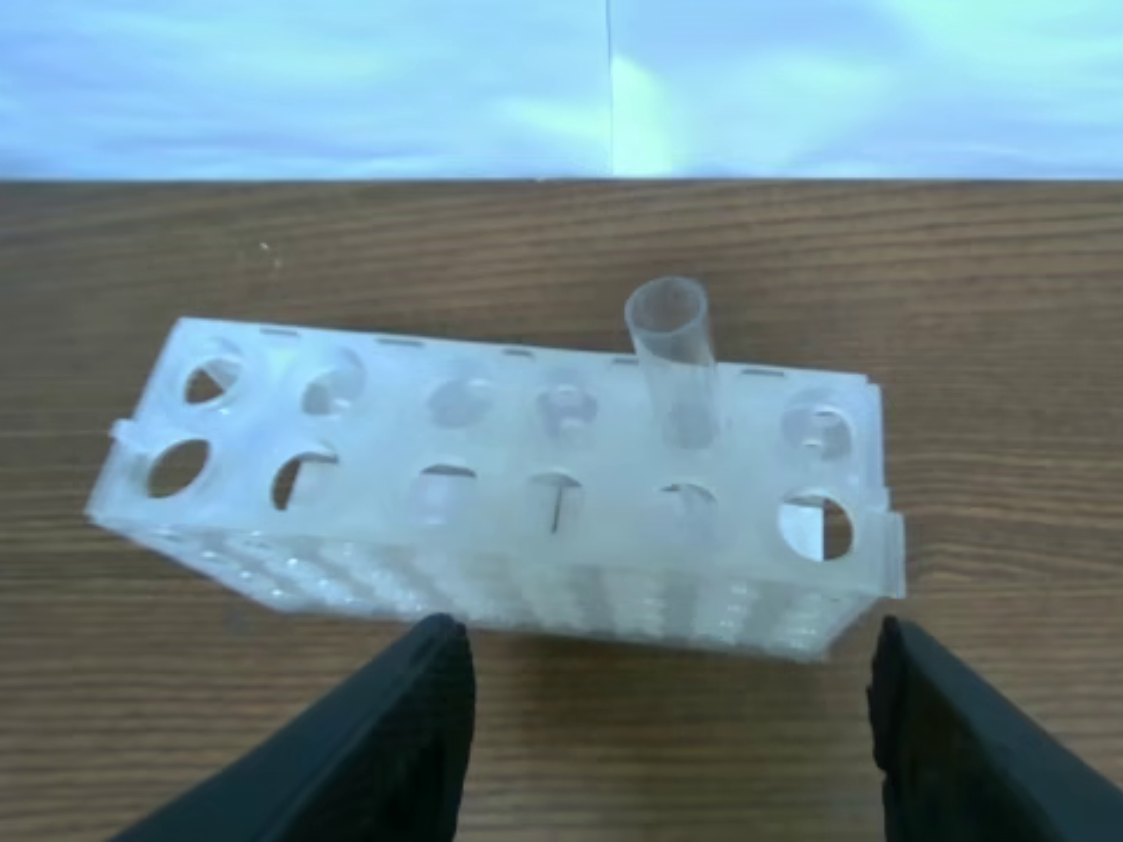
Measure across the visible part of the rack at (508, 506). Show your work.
Physical size ≈ 18.0 cm
Edge pixels: (136, 410), (882, 481)
Size in the image = √((882 − 136)² + (481 − 410)²) = 749 px
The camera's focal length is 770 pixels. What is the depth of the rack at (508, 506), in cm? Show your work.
Distance = focal length × physical size / size in the image = 770 × 18.0 / 749 = 18.5 cm
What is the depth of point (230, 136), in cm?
32.1
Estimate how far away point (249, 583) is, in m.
0.224
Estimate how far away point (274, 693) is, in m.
0.243
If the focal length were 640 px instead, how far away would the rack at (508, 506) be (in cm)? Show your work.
Distance = focal length × physical size / size in the image = 640 × 18.0 / 749 = 15.4 cm
